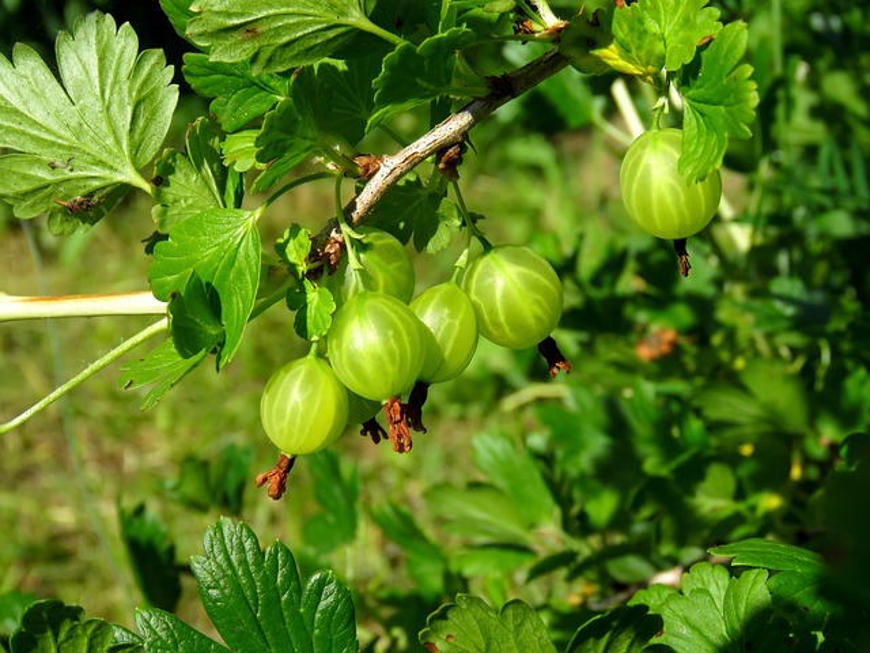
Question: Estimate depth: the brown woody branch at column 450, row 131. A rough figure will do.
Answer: Its depth is about 0.24 m.

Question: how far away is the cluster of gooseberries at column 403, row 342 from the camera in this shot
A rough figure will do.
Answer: I'd say 0.24 m.

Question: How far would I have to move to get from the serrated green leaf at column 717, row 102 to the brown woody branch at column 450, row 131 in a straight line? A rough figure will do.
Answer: Estimated: 0.04 m.

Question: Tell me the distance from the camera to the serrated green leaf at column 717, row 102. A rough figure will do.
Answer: Roughly 0.23 m.

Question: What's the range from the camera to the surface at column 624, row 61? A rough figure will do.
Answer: Depth: 0.24 m.

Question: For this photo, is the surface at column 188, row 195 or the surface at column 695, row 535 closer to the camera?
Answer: The surface at column 188, row 195 is in front.

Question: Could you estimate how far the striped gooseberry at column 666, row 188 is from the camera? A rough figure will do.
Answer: Depth: 0.24 m.

